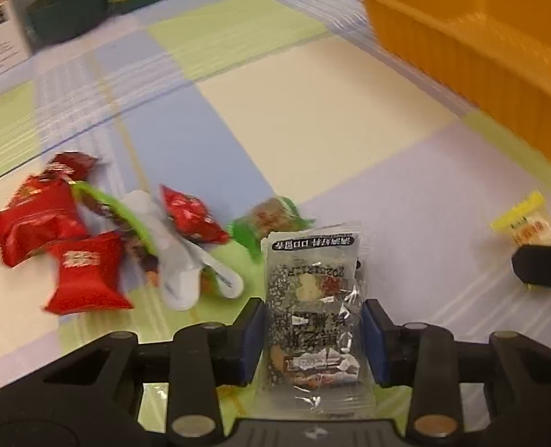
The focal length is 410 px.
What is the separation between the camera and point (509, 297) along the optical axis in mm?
173

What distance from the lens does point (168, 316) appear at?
0.602ft

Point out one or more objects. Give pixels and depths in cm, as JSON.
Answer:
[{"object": "green-wrapped sweet", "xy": [267, 217], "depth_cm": 20.7}]

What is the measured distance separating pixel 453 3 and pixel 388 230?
0.286 m

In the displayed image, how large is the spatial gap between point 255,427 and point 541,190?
0.221 m

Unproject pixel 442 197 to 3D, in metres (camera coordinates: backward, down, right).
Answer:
(-0.219, -0.015, 0.093)

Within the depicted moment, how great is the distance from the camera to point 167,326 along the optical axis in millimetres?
181

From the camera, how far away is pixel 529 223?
0.560 ft

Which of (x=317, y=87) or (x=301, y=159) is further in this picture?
(x=317, y=87)

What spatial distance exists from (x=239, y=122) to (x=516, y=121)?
0.186m

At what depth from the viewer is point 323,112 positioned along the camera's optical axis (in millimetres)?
277

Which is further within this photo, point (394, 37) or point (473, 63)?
point (394, 37)

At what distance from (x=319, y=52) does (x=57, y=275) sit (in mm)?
265

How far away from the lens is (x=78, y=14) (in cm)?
41.4

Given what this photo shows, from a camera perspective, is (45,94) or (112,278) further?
(45,94)

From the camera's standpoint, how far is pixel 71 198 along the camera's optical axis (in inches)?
8.89

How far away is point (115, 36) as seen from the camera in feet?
1.376

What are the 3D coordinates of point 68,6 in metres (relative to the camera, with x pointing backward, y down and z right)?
(-0.403, -0.255, -0.255)
